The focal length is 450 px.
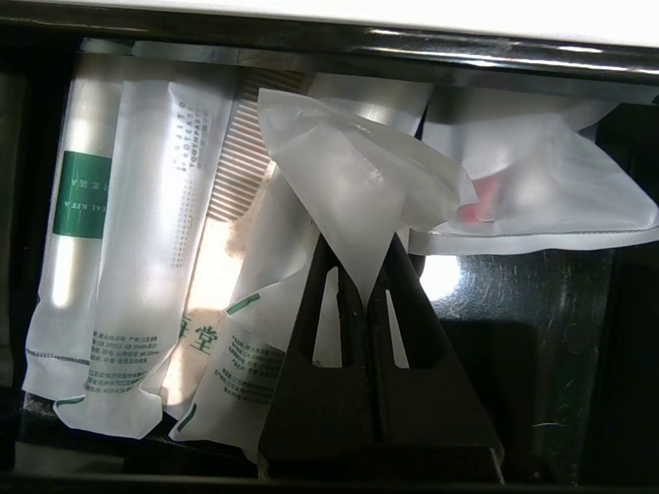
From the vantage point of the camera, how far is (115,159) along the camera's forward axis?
13.8 centimetres

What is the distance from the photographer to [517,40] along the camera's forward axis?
96 mm

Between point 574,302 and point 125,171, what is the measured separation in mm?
146

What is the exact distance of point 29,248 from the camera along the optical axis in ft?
0.506

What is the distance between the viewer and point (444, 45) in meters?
0.098

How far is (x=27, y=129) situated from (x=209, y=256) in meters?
0.075

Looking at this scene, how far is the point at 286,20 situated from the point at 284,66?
0.012 metres

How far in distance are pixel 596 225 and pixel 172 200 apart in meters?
0.121

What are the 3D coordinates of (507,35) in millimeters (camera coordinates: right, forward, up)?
(38, 97, 45)

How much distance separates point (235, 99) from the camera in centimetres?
14.8

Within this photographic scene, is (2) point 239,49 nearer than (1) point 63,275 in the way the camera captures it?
Yes

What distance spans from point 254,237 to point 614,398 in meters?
0.116

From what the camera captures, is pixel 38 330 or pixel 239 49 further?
pixel 38 330

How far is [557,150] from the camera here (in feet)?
0.410

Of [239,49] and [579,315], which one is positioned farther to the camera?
[579,315]

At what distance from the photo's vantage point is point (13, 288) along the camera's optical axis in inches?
5.92

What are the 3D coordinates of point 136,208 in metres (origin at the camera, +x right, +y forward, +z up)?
(-0.059, 0.135, 0.012)

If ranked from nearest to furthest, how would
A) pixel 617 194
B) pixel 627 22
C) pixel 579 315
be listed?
pixel 627 22 → pixel 617 194 → pixel 579 315

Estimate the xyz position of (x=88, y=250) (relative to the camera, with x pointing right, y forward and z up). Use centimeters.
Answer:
(-8.0, 14.6, -0.1)

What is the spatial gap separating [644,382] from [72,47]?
179 millimetres

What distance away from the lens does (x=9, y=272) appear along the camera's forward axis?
5.86 inches

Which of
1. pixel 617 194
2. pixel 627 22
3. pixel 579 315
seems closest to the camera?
pixel 627 22

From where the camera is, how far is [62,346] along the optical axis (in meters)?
0.150
